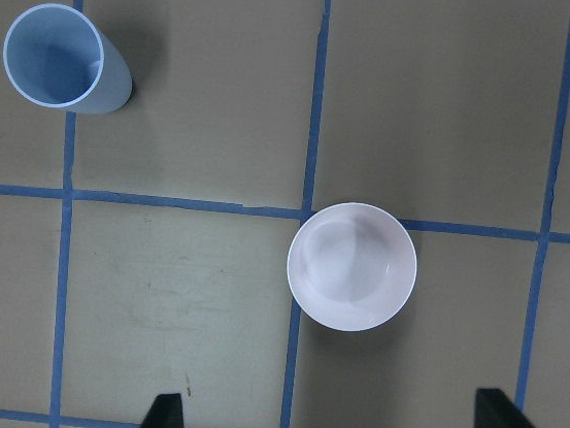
The depth of the cup at (62,63) is 446 millimetres.
The left-right offset of the cup at (62,63) with respect to the end effector is 224 millimetres left.
